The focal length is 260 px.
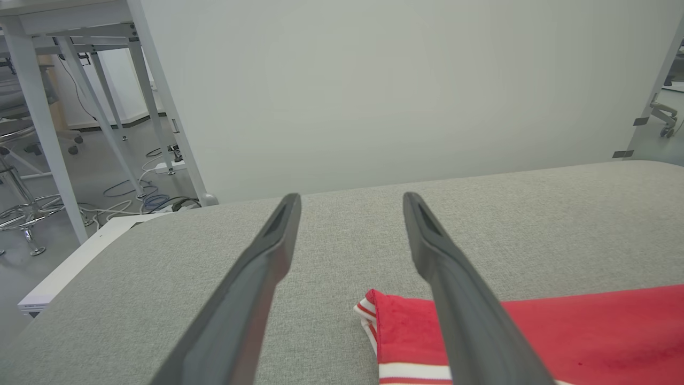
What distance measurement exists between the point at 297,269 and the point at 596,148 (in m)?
0.864

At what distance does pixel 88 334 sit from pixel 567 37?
94.1 centimetres

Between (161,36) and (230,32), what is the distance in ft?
0.491

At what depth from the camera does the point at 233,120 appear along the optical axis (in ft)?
2.072

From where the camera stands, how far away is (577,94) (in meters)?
0.610

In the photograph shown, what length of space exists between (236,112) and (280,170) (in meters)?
0.181

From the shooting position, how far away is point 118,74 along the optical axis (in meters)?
2.326

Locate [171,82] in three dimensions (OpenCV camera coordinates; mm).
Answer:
(-387, -231, 587)

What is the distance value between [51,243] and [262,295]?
1521 millimetres

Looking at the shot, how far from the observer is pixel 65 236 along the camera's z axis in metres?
1.044

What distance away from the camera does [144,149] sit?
1.880m

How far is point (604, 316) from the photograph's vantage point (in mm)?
208

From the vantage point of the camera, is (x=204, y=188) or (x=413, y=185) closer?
(x=413, y=185)

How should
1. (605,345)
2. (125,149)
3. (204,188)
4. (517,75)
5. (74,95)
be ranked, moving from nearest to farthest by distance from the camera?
(605,345)
(517,75)
(204,188)
(125,149)
(74,95)

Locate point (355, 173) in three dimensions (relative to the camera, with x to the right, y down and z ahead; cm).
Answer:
(3.8, -2.7, 70.4)

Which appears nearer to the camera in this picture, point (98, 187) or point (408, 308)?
point (408, 308)

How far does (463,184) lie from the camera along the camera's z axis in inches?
17.68

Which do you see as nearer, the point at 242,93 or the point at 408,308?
the point at 408,308

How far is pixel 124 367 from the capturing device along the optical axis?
0.216m

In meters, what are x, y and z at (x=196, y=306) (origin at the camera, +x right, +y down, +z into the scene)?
(-0.149, 0.127, 0.265)

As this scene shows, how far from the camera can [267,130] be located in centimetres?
64.5

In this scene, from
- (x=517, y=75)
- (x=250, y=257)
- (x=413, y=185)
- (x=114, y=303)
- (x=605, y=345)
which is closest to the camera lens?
(x=250, y=257)

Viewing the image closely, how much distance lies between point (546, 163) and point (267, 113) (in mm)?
750
